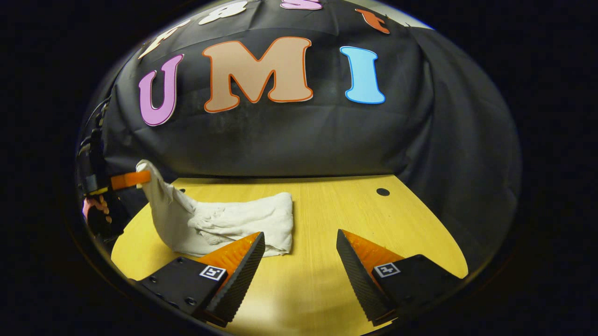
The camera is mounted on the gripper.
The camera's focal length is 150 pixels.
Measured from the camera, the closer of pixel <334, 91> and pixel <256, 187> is pixel <334, 91>.
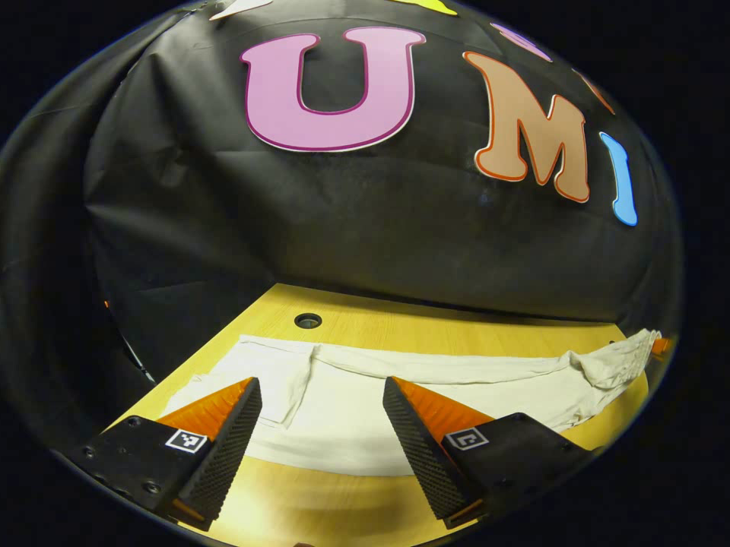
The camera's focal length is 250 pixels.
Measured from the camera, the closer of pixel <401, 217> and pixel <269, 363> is pixel <269, 363>.
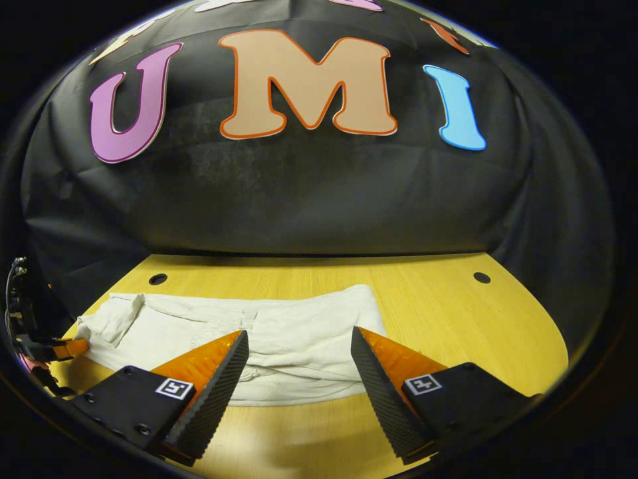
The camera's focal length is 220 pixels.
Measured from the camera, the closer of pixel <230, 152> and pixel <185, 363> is pixel <185, 363>.
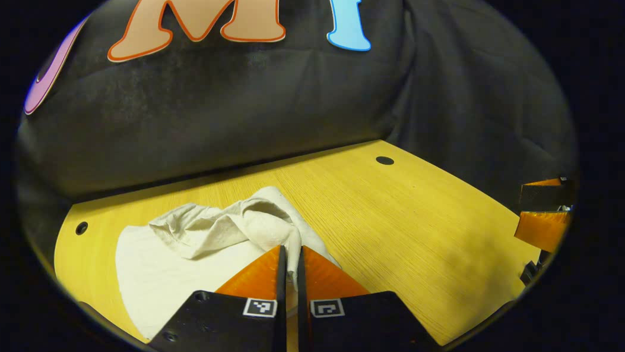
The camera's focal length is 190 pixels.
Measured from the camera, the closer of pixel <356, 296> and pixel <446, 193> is pixel <356, 296>.
